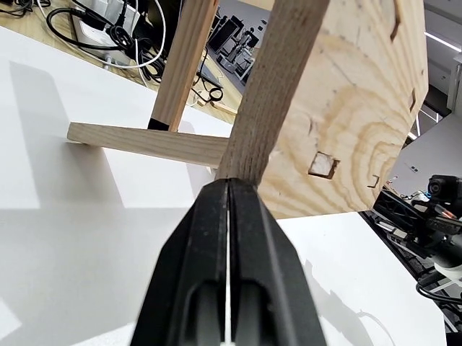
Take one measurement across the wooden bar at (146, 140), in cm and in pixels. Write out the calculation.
True size ≈ 1.7 cm
Opposite edges: (145, 154), (148, 130)
Size in pixels = √((148 - 145)² + (154 - 130)²) = 24 px
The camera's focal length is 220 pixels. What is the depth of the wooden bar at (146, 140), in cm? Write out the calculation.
Distance from the camera = focal length · true size / size in pixels = 220 · 1.7 / 24 = 15.6 cm
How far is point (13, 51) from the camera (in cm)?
24.9
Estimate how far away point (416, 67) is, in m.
0.161
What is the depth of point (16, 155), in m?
0.178
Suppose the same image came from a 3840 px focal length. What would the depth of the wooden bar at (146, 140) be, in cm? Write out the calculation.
Distance from the camera = focal length · true size / size in pixels = 3840 · 1.7 / 24 = 272.0 cm
